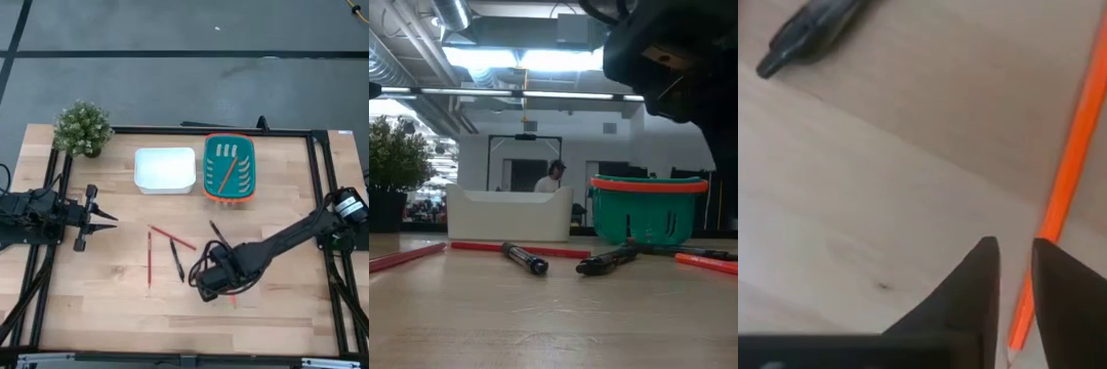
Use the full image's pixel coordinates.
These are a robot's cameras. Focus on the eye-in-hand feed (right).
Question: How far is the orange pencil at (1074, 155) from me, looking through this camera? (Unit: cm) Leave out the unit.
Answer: 13.1

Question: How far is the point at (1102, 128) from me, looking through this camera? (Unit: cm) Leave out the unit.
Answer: 12.8

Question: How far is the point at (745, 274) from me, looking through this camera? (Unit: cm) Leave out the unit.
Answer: 18.4

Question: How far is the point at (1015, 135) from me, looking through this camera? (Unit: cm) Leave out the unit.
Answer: 13.6

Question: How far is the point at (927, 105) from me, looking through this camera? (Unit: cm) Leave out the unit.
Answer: 13.9

